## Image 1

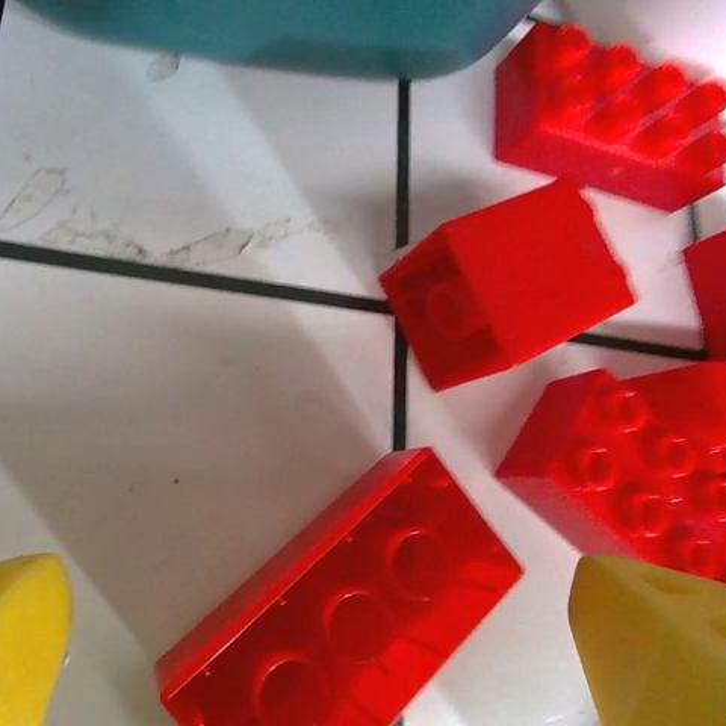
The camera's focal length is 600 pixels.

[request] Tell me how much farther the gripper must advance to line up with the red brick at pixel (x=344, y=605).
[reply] approximately 1.1 cm
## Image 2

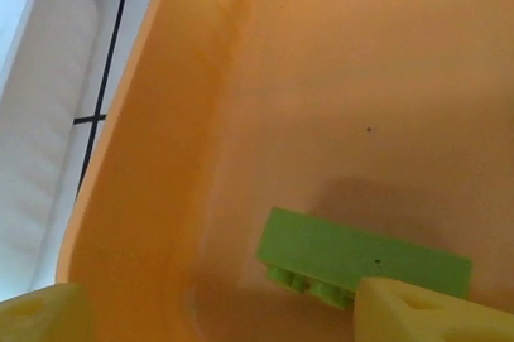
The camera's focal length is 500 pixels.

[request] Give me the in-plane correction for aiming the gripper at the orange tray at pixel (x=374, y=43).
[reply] right by 7.3 cm, up by 0.4 cm
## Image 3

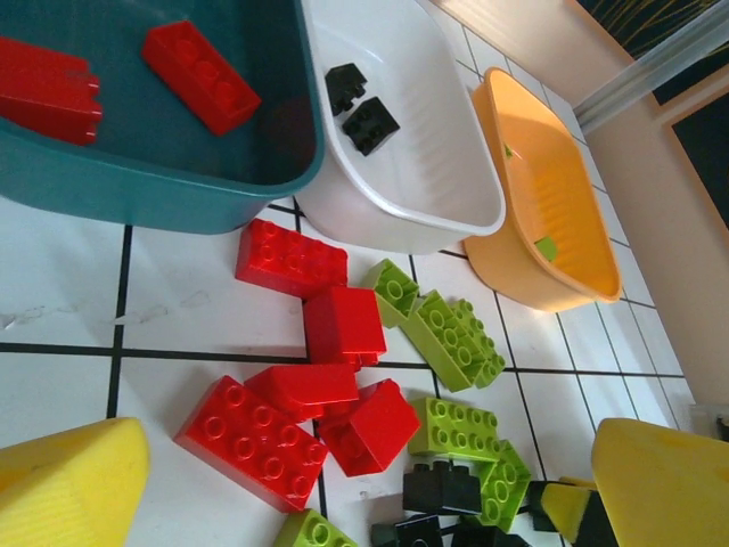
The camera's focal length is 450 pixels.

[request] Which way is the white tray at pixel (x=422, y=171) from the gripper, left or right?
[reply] right
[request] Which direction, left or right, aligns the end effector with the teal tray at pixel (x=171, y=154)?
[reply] left
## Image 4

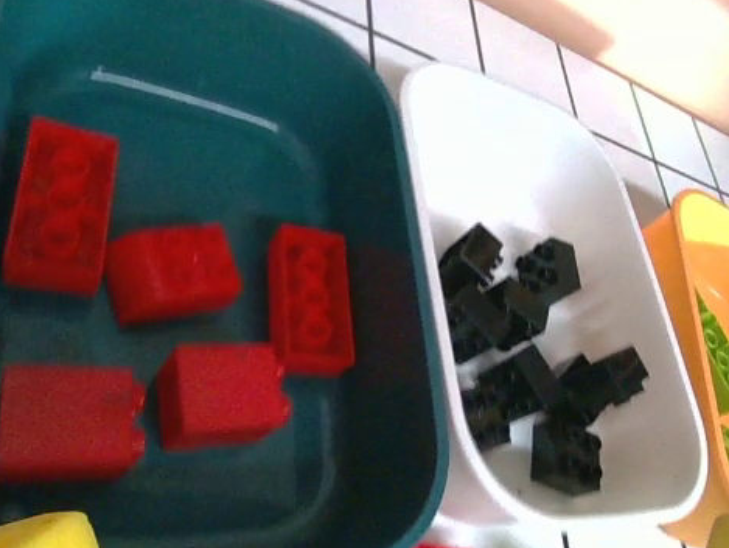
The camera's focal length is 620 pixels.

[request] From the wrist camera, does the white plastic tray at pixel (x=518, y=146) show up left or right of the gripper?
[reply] right
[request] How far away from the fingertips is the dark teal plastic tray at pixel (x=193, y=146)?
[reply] approximately 25.4 cm
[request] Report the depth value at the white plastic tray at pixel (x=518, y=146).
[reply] approximately 38.9 cm
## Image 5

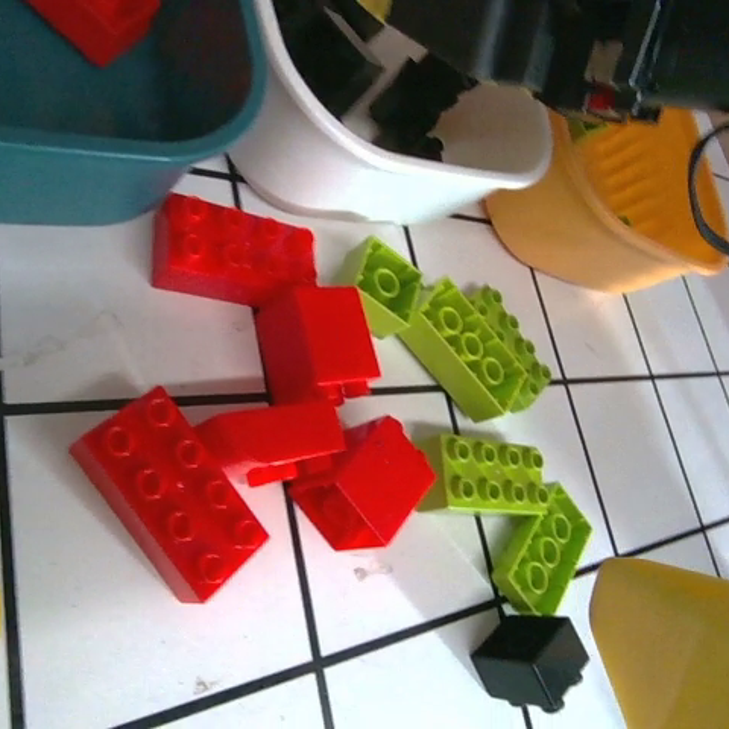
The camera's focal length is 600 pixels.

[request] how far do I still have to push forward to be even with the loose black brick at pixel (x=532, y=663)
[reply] approximately 8.4 cm
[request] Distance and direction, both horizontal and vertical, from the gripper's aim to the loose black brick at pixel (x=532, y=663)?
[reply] right by 9.2 cm, down by 12.8 cm
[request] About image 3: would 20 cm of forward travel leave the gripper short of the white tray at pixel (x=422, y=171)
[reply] yep
